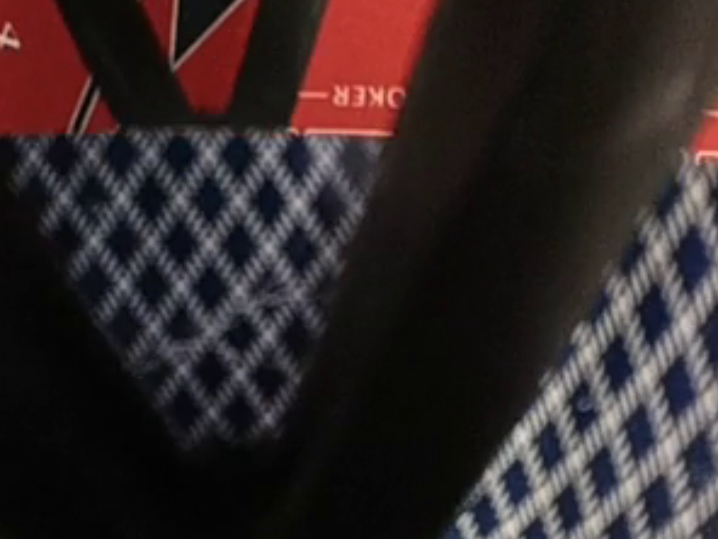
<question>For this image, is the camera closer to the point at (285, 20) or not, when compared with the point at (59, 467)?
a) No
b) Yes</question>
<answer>a</answer>
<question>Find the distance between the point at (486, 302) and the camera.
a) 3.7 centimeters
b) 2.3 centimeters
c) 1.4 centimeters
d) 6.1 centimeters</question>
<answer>a</answer>
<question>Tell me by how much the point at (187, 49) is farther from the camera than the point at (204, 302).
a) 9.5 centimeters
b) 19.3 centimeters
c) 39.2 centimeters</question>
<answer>b</answer>
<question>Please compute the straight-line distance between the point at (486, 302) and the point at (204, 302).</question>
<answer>2.4 centimeters</answer>
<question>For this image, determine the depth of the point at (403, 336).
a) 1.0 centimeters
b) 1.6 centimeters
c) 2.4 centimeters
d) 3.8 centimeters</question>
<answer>d</answer>
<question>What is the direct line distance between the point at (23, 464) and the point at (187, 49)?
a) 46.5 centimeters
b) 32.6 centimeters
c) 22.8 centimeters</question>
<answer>c</answer>
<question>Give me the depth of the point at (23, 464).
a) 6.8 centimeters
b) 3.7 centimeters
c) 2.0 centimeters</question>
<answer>b</answer>
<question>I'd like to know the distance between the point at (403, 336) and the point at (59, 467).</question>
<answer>1.8 centimeters</answer>
